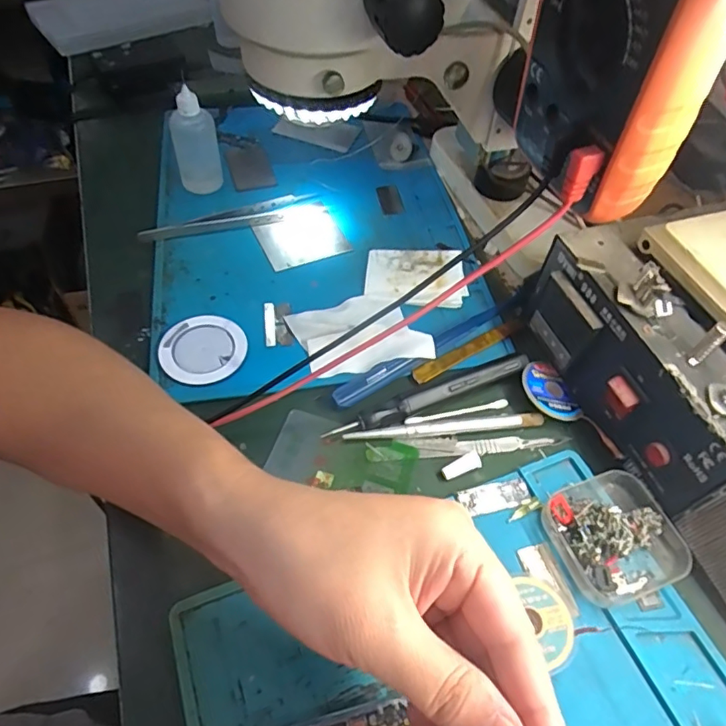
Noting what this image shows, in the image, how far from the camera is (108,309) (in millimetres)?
386

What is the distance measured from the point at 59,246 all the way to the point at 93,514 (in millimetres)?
675

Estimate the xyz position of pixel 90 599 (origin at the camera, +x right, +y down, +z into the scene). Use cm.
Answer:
(-50.8, 44.2, 98.4)

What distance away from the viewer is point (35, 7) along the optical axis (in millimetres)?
604

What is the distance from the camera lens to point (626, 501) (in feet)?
1.007

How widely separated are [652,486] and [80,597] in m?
1.039

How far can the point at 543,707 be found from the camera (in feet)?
0.560

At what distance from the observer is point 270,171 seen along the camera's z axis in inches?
18.68

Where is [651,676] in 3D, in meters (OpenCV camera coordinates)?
(0.141, 0.153, 0.257)

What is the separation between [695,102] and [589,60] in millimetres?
45

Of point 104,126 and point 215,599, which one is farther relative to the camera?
point 104,126

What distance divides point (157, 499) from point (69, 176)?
2.550 ft

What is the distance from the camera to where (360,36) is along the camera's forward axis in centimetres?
27.7

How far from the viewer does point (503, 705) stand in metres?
0.173

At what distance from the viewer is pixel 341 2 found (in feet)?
0.852

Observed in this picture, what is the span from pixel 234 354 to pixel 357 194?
200mm

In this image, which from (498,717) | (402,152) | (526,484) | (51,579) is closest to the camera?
(498,717)

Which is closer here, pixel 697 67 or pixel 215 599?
pixel 697 67

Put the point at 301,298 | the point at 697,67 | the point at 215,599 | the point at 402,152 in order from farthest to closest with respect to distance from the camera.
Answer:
the point at 402,152 > the point at 301,298 > the point at 215,599 > the point at 697,67

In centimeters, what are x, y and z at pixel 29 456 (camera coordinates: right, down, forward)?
(-17.6, 4.9, 27.8)

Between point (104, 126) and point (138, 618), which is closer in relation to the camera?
point (138, 618)

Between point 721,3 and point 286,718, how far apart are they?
0.326 m

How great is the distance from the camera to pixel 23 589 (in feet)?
3.153
